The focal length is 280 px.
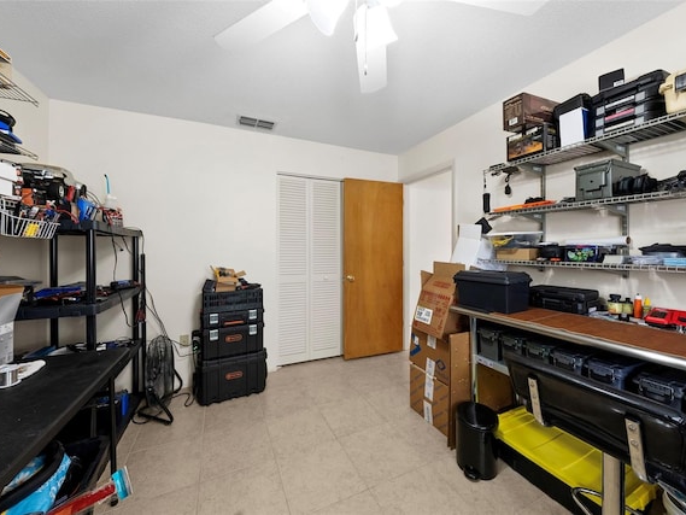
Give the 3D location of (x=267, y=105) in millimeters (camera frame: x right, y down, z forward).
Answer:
(-651, -1285, 2336)

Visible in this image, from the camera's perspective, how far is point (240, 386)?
2.41 meters

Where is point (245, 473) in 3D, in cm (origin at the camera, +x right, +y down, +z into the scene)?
(-57, 125, 159)

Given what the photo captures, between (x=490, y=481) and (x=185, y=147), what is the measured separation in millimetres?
3371

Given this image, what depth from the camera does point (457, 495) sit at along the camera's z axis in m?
1.50

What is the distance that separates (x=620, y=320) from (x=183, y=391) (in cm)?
324

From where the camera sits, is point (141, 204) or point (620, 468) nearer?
point (620, 468)

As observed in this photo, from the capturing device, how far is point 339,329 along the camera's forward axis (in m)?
3.43

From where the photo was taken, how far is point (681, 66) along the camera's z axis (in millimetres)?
1496

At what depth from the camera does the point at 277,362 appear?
302 cm

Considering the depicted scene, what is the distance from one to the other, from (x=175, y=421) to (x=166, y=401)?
0.99 ft

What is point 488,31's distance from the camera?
1608 millimetres

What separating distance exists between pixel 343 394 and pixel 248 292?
1242 millimetres

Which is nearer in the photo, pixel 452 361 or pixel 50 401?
pixel 50 401

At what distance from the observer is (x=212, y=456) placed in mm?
1719

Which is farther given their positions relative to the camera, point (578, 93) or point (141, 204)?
point (141, 204)

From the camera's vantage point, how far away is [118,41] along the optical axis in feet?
5.19

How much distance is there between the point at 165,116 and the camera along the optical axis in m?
2.46

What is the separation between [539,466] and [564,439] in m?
0.30

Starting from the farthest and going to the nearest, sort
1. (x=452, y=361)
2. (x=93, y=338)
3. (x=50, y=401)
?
(x=452, y=361) > (x=93, y=338) > (x=50, y=401)

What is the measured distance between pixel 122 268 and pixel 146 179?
0.82 metres

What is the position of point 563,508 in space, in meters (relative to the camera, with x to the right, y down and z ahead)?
(1.09, 1.24, 1.44)

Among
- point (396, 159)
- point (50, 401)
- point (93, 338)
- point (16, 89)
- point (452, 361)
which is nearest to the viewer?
point (50, 401)
